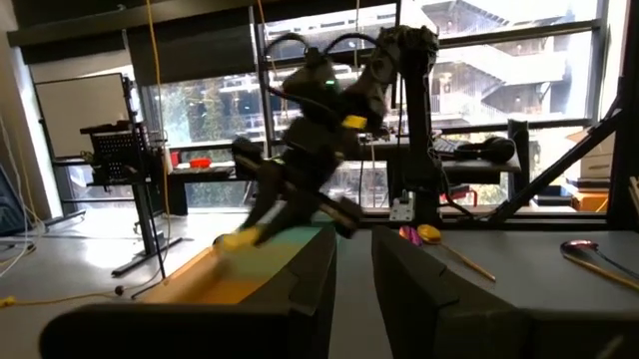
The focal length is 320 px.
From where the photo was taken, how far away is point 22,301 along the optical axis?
225.8 cm

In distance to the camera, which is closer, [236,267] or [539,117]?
[236,267]

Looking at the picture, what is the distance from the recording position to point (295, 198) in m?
0.38

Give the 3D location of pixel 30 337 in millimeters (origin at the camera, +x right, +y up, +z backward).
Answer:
(-1690, -896, -1856)

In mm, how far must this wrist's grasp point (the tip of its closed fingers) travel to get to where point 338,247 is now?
561

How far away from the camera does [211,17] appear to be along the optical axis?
10.754 ft

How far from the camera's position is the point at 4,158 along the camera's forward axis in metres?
3.51

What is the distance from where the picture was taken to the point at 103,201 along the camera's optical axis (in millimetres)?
3656

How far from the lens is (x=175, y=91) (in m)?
3.53

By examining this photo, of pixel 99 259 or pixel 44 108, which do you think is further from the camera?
pixel 44 108

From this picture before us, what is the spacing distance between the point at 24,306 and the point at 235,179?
169.1 centimetres

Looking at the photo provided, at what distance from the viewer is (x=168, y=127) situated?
3618 millimetres

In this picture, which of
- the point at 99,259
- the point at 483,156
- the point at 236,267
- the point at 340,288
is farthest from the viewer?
the point at 99,259

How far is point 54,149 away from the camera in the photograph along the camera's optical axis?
3537mm

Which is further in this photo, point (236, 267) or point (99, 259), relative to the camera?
point (99, 259)

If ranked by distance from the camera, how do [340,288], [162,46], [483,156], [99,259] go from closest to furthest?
[340,288], [483,156], [99,259], [162,46]

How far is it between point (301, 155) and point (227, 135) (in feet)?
10.96

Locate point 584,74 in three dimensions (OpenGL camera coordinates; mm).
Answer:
(2379, 987, -2901)

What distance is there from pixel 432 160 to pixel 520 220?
0.742 ft

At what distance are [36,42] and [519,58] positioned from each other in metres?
5.08

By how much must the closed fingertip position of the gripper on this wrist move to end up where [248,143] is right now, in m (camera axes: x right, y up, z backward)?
(-0.103, 0.069, -0.295)

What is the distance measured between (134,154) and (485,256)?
90.03 inches

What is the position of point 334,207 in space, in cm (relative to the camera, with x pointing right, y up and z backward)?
(1.5, -2.9, -37.9)

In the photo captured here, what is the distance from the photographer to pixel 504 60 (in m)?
3.00

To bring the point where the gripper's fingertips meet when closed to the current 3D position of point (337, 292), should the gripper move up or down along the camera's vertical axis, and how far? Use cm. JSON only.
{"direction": "down", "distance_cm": 15.0}

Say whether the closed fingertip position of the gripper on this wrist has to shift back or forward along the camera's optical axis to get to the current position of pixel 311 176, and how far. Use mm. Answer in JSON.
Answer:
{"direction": "forward", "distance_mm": 274}

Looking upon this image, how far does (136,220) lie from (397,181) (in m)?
3.30
